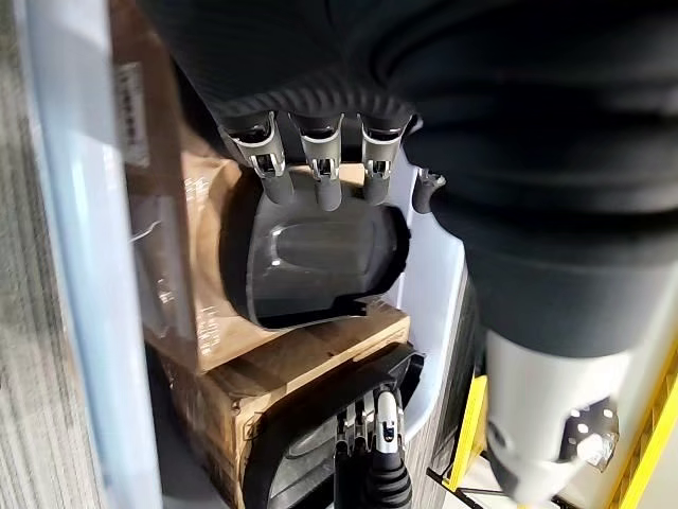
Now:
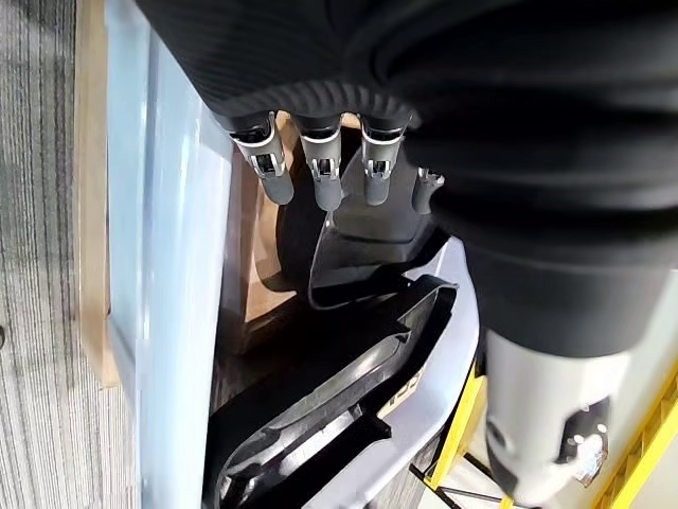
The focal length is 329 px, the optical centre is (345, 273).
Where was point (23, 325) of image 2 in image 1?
[17, 369]
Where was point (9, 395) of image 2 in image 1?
[10, 438]
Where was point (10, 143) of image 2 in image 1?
out of view
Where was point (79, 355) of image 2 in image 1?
[74, 393]
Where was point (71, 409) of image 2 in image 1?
[72, 447]
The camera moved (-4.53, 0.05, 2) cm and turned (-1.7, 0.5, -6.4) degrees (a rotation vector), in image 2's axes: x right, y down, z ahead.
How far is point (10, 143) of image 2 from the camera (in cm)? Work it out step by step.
Match in image 1: out of view, so can't triangulate
Depth ≈ 36.4 cm
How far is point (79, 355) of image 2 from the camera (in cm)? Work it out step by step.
Match in image 1: (74, 393)
Lens distortion: small
Without the rotation = (74, 393) rotated by (1.7, -0.5, 6.4) degrees = (60, 352)
Disparity in x = 60 - 79 = -19 px
Pixels from centre = 60 - 345 = -285 px
Depth = (focal length * move right - pixels from centre * move ahead) / disparity = (329 * (-4.53) - (-285) * 2) / (-19) = (-1490.37 - (-570)) / (-19) = -920.37 / (-19) = 48.4 cm
